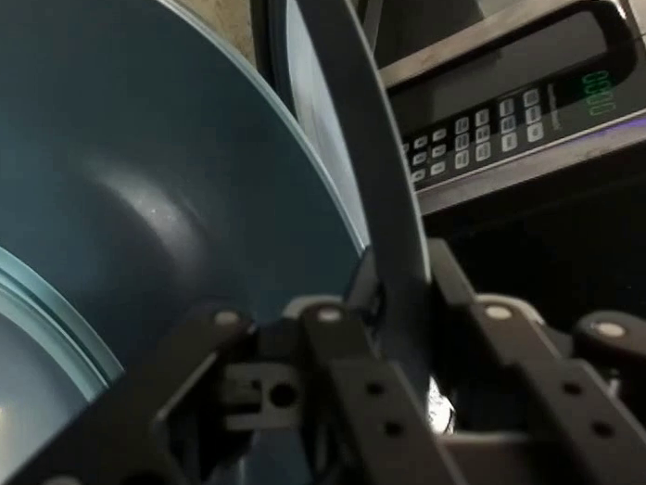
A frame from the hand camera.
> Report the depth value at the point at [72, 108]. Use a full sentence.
From where the picture was taken, the point at [72, 108] is about 23.9 centimetres away.
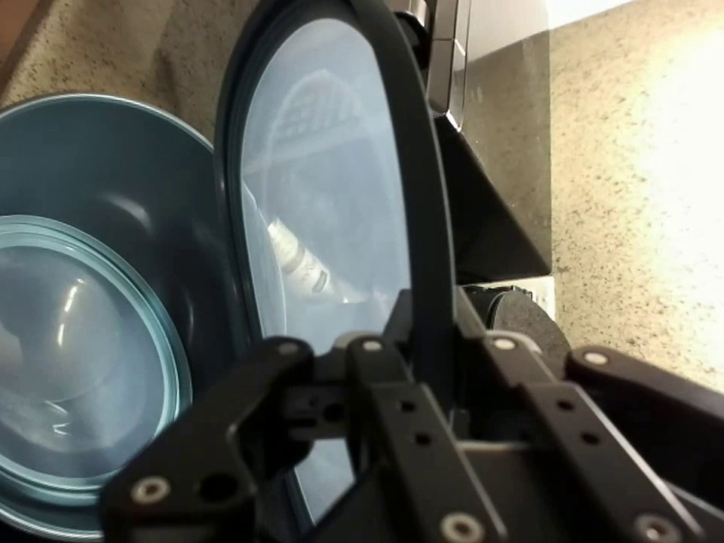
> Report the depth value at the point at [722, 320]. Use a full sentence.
From where the picture was taken, the point at [722, 320] is about 64.5 centimetres away.
